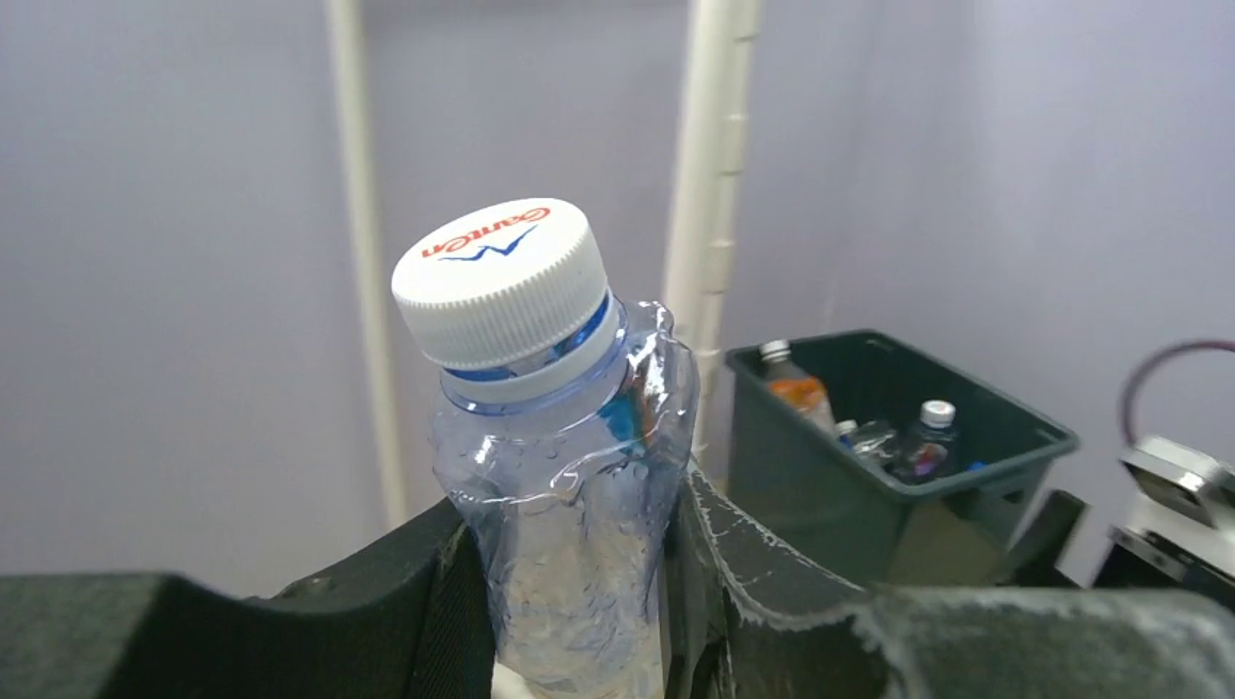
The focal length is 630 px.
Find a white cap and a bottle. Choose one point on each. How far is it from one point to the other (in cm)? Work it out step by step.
White cap: pixel (500, 284), depth ≈ 8.2 cm
Bottle: pixel (564, 418), depth ≈ 9.3 cm
Gap across the image ≈ 2.0 cm
Depth gap = 9.3 − 8.2 = 1.1 cm
Straight-line distance = √(gap across the image² + depth gap²) = √(2.0² + 1.1²) = 2.3 cm
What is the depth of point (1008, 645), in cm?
3.2
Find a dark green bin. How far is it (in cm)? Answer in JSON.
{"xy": [838, 508], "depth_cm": 64.4}
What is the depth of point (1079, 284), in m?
0.819
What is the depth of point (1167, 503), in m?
0.356
